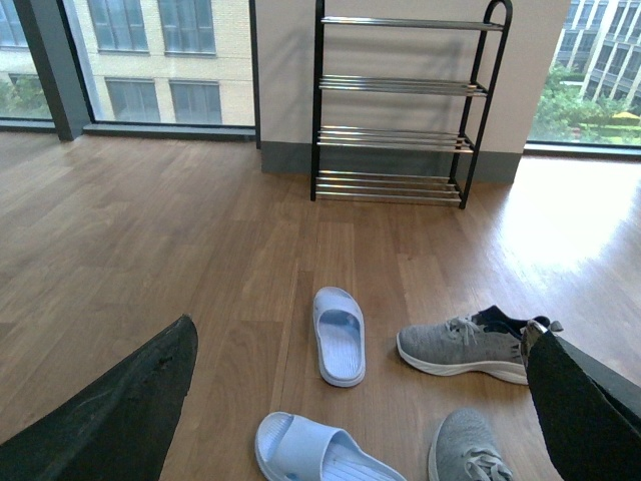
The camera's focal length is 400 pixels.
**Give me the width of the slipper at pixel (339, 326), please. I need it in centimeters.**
Around 8.7 cm

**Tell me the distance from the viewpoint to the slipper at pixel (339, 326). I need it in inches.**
Around 29.8 in

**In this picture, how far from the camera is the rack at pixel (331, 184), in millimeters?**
Around 1390 mm

